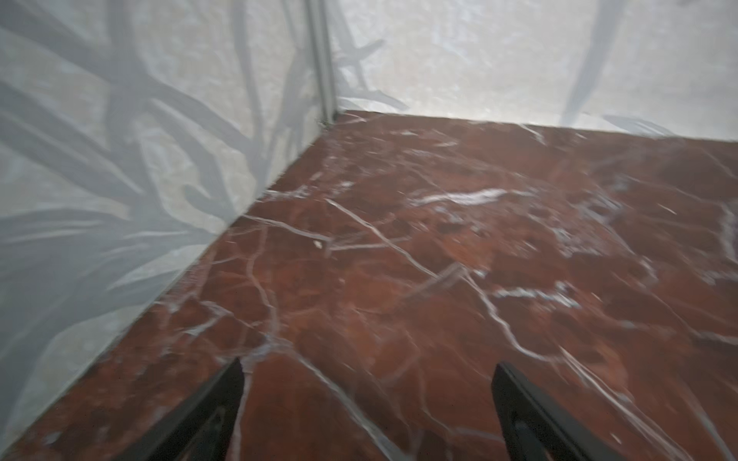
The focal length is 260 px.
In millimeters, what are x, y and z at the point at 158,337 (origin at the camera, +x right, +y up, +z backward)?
(-147, -71, -182)

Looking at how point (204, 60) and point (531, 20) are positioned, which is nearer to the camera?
point (204, 60)

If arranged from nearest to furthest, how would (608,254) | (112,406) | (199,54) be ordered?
(112,406), (608,254), (199,54)

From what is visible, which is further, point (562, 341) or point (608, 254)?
point (608, 254)

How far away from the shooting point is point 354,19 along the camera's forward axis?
400mm

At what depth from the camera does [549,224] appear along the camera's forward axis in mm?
234

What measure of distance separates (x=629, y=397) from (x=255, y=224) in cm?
29.7

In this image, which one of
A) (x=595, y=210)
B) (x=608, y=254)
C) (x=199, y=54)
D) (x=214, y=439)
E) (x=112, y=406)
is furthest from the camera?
(x=199, y=54)

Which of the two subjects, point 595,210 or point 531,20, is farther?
point 531,20

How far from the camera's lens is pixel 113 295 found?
0.234 m

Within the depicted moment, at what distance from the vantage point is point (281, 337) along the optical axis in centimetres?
17.7

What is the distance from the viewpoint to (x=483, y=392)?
0.147 m

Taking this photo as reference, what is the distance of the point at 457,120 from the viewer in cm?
39.6

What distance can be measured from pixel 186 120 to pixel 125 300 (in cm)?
17.4

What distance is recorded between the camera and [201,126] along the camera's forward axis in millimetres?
283

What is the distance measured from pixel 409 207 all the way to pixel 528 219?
111 millimetres

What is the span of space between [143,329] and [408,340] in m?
0.189

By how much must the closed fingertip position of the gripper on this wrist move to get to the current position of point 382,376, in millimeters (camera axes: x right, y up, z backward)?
(9, -32, -62)

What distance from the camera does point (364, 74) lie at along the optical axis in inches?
17.53

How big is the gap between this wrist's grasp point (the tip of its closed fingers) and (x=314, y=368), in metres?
0.081

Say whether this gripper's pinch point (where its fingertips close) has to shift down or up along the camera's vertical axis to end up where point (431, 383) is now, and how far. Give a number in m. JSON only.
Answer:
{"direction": "down", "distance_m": 0.034}

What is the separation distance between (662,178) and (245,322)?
1.381 feet

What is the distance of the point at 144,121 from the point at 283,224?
147 millimetres

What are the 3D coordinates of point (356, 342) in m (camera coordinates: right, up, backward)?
(-0.007, -0.070, -0.171)

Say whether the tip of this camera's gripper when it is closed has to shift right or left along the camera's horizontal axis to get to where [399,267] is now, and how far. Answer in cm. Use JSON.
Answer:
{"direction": "right", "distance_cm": 2.6}

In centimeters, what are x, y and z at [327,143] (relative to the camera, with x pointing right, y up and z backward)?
(-5.8, 11.6, -37.2)

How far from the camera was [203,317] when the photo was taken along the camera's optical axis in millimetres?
190
